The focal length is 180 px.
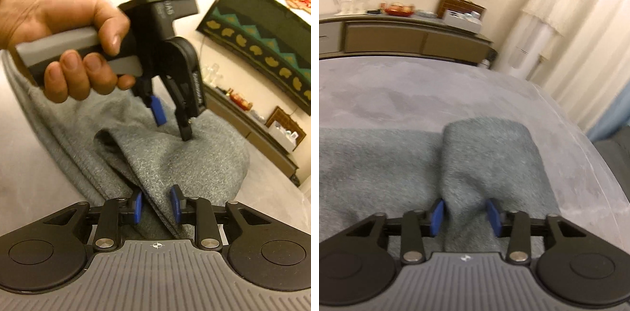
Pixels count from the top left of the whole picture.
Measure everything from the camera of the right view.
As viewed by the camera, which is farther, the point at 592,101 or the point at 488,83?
the point at 592,101

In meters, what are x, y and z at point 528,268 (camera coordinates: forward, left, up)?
(0.055, -0.021, -0.042)

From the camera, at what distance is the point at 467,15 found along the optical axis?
103.6 centimetres

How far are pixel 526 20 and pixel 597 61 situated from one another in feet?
2.309

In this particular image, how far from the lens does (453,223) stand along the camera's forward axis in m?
0.144

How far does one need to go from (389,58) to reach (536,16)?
140.8 cm

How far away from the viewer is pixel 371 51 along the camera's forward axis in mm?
902

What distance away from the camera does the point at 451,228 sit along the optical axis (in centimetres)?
14.5

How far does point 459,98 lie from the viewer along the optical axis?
13.29 inches

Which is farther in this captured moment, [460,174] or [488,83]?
[488,83]

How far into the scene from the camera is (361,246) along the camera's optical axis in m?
0.058

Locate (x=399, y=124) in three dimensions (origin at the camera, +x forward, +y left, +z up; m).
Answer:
(0.230, 0.103, 0.044)

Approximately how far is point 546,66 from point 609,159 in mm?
1114

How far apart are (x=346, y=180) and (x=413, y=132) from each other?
10.9cm

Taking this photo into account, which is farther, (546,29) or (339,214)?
(546,29)

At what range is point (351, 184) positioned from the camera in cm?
14.7

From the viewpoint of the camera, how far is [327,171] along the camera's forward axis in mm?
139
